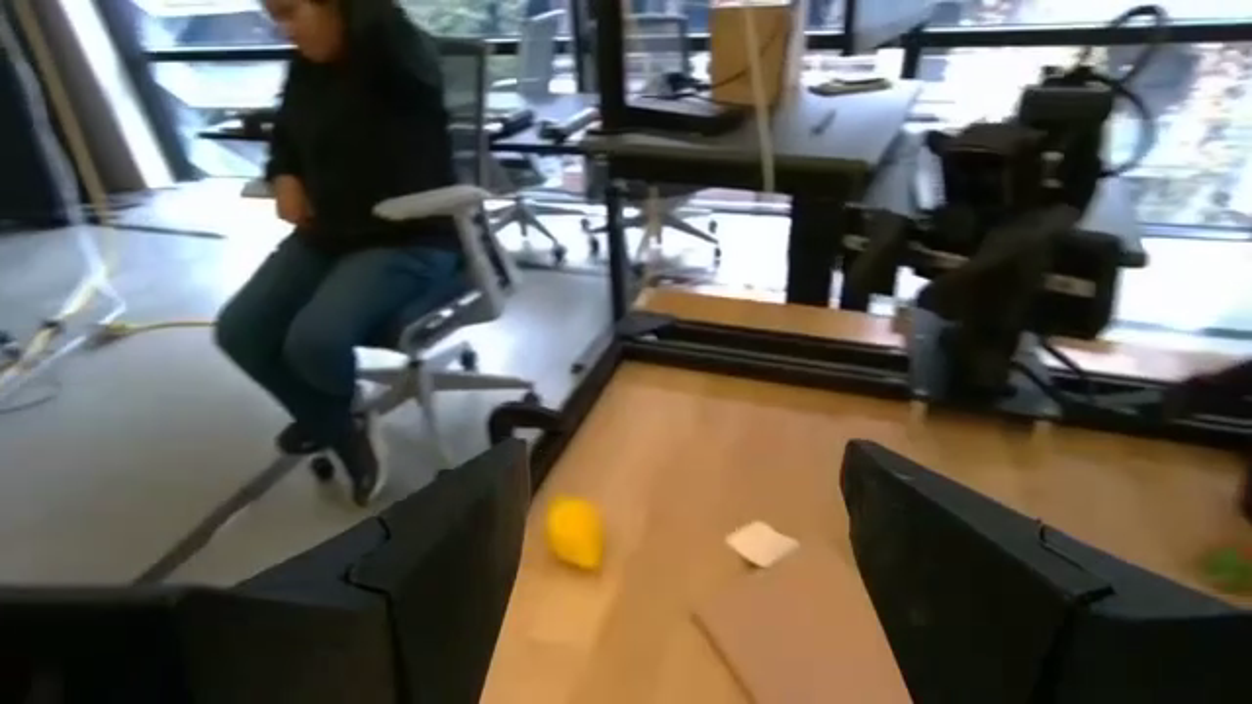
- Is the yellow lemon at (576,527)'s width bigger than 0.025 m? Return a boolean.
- true
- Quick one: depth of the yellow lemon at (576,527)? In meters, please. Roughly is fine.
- 0.47 m
